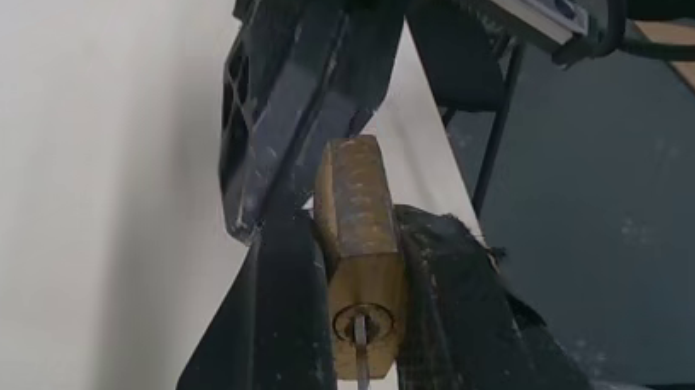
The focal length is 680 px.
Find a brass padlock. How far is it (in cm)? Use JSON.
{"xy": [361, 252], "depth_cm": 8.3}
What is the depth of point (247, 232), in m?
0.114
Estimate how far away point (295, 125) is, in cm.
11.7
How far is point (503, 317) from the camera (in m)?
0.069
